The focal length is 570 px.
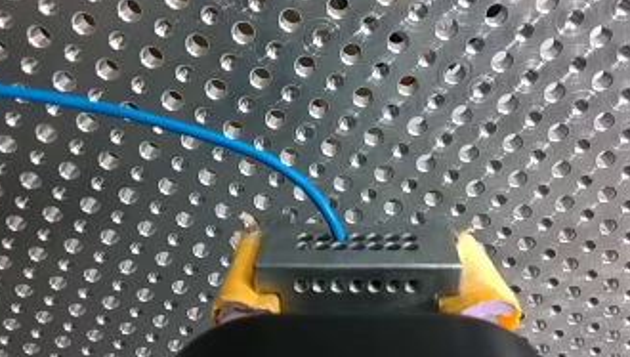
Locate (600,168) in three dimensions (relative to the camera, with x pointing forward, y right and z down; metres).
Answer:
(0.262, 0.133, -0.004)

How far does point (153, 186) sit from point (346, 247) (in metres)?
0.180

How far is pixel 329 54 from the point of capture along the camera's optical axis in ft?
0.784

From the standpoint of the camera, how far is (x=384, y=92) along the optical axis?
0.809 feet

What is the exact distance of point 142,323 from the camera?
324 mm

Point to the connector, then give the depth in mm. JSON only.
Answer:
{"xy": [357, 264], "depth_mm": 112}

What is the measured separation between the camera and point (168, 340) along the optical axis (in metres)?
0.331

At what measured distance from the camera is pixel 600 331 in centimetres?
31.7

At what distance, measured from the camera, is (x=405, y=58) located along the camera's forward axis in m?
0.238

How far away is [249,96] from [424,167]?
87mm

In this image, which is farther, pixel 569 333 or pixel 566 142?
pixel 569 333

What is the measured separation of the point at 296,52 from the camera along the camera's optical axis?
0.785ft

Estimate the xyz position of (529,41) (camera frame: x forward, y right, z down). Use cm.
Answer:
(23.2, 8.8, -5.7)

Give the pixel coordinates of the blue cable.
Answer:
(147, 121)

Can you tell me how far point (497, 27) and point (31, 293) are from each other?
0.269m

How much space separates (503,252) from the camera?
0.290 meters

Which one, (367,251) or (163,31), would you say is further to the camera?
(163,31)

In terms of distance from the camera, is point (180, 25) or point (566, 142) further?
point (566, 142)

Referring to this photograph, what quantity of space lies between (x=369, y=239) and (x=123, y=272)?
0.720 feet
